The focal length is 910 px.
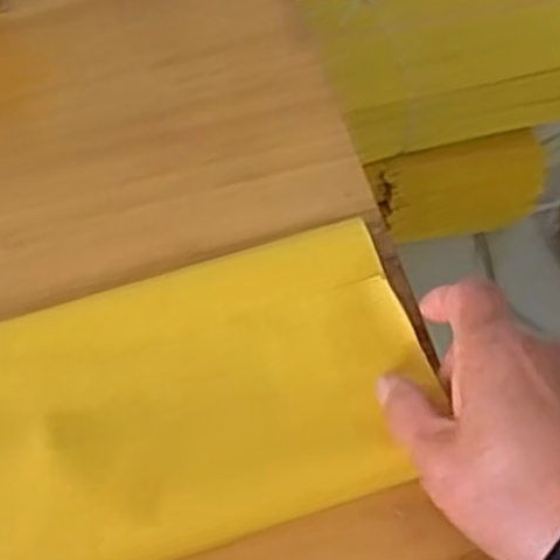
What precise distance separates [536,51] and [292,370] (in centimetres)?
46.7

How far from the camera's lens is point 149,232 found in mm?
447

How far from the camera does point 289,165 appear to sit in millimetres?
461

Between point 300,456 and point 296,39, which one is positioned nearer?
point 300,456

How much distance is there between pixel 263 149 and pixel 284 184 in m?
0.022

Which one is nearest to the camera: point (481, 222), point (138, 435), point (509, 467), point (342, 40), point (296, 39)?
point (509, 467)

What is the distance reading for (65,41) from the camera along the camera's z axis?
485 millimetres

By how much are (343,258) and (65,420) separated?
0.474ft

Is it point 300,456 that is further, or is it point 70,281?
point 70,281

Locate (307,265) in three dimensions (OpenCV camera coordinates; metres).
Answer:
(0.012, -0.007, 0.423)

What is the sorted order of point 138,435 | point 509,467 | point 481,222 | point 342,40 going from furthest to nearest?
point 481,222 > point 342,40 > point 138,435 > point 509,467

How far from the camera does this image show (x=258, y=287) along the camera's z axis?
418 mm

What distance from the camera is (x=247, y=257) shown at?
424 millimetres

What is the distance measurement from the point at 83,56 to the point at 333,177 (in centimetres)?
15.3

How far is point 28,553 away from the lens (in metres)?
0.362

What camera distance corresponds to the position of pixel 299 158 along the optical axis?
46.2 cm

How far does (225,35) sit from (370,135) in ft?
1.019

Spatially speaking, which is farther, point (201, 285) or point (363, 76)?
point (363, 76)

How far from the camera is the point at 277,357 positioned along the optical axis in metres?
0.406

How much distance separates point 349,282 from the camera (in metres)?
0.421

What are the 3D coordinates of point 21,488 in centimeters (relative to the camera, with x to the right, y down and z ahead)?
(-10.6, 8.5, 37.2)

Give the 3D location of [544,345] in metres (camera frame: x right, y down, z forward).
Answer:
(0.100, 0.024, 0.359)

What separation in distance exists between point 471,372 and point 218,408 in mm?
109
